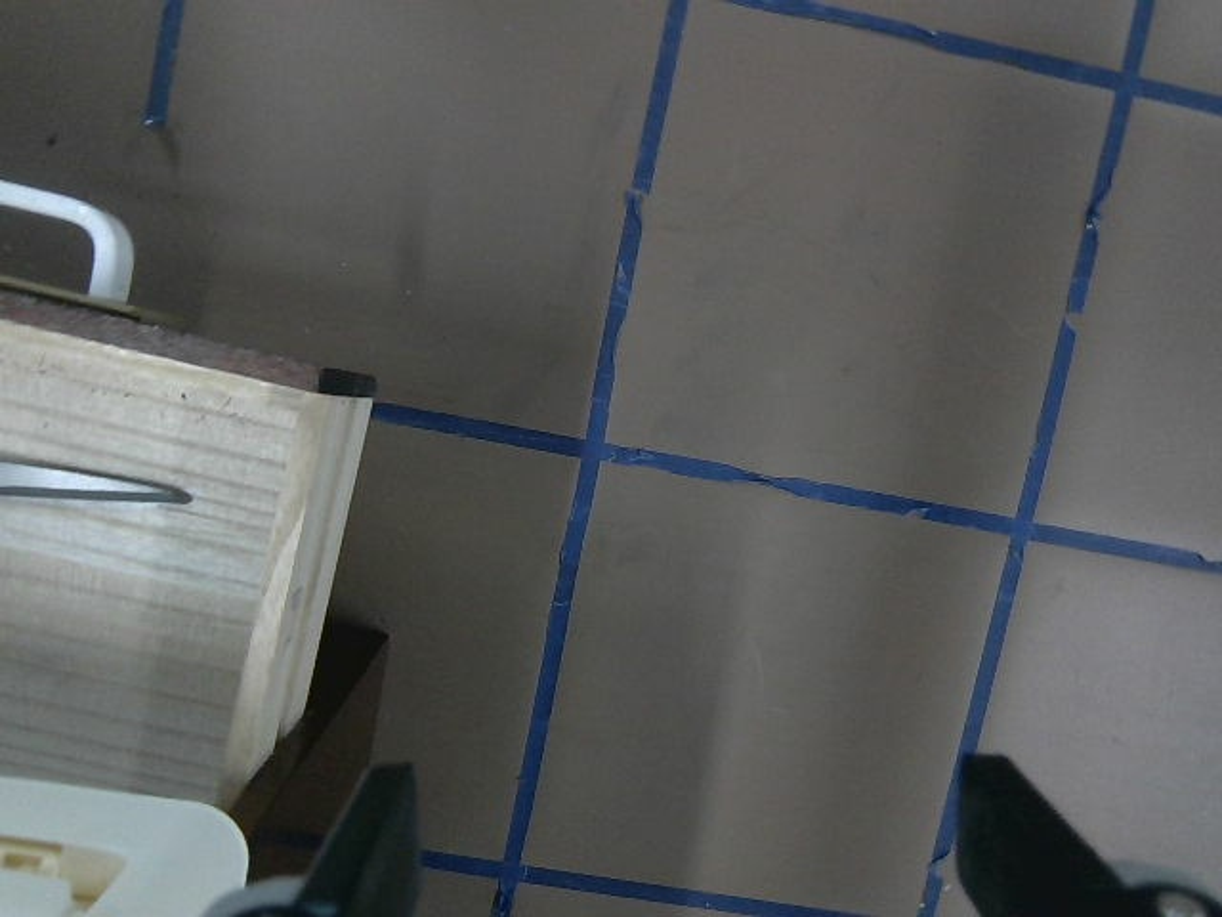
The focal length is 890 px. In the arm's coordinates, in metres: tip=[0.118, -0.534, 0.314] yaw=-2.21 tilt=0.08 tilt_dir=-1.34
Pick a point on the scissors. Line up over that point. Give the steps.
Scissors: pixel (23, 478)
Spot straight below the gripper: (609, 538)
Error right in the picture: about -0.226 m
Error up in the picture: about 0.048 m
Picture right, in the arm's axes = (cos(yaw), sin(yaw)) = (cos(-2.21), sin(-2.21)) = (-0.597, -0.803)
Picture up, in the arm's axes = (-sin(yaw), cos(yaw)) = (0.803, -0.597)
Move = error right * picture right + error up * picture up = -0.226 * (-0.597, -0.803) + 0.048 * (0.803, -0.597) = (0.173, 0.153) m
Target = tip + move = (0.118, -0.534) + (0.173, 0.153) = (0.291, -0.381) m
Length of the move = sqrt(0.173^2 + 0.153^2) = 0.231 m
Already lined up (within 0.02 m)? 0.231 >= 0.02, so no
